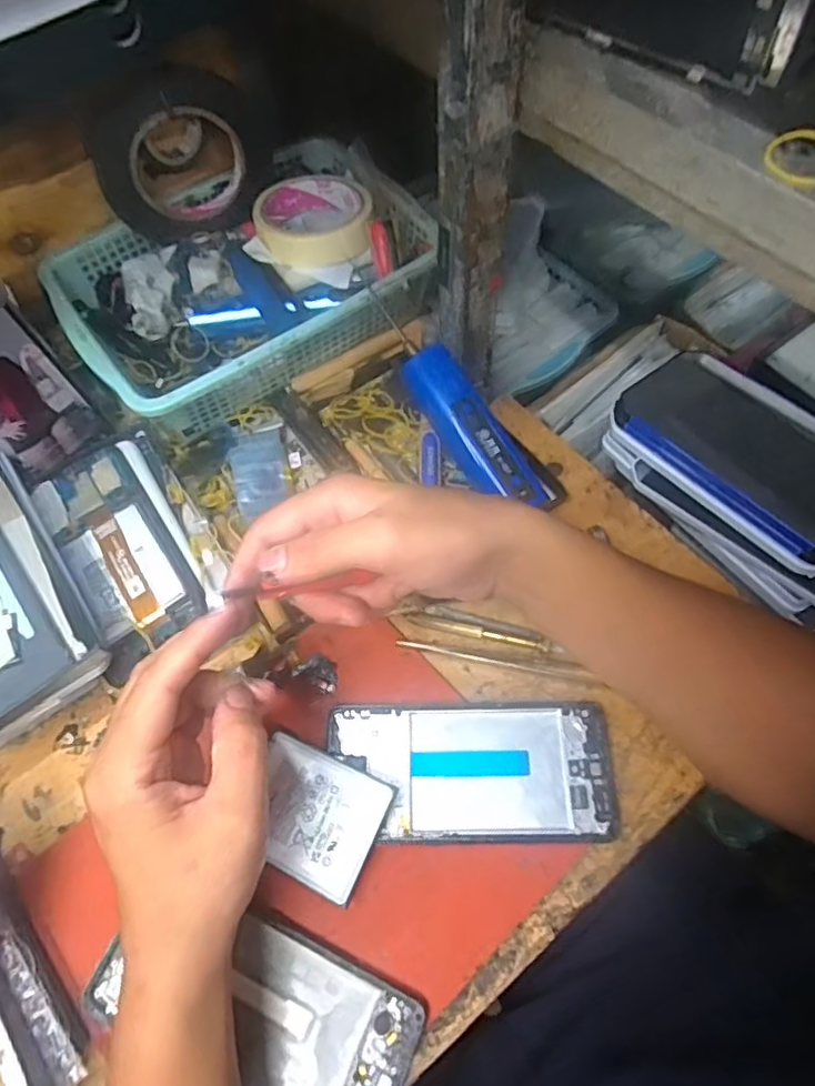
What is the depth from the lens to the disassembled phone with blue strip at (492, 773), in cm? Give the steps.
Edges: (327, 751), (610, 745)
True size across the line of sight ≈ 16.1 cm
Size in pixels = sqrt((610 - 327)^2 + (751 - 745)^2) = 283 px
Focal length ≈ 640 px
Distance from the camera = focal length * true size / size in pixels = 640 * 16.1 / 283 = 36.4 cm
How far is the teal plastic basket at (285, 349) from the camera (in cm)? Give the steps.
Edges: (86, 365), (416, 200)
True size across the line of sight ≈ 29.4 cm
Size in pixels = sqrt((416 - 86)^2 + (365 - 200)^2) = 369 px
Distance from the camera = focal length * true size / size in pixels = 640 * 29.4 / 369 = 51.0 cm
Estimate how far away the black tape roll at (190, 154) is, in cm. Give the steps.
Edges: (88, 153), (272, 153)
True size across the line of sight ≈ 13.8 cm
Size in pixels = 272 - 88 = 184 px
Distance from the camera = focal length * true size / size in pixels = 640 * 13.8 / 184 = 48.0 cm
